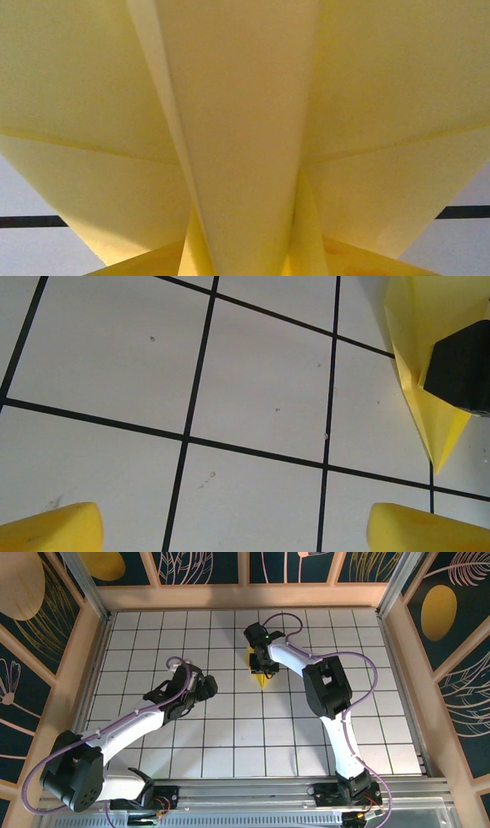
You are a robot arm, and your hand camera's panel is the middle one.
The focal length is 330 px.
In the gripper's camera frame: up or down to point at the plane at 433,303? up
Robot self-check: advance 10 cm in gripper direction; still short of the plane at 433,303? yep
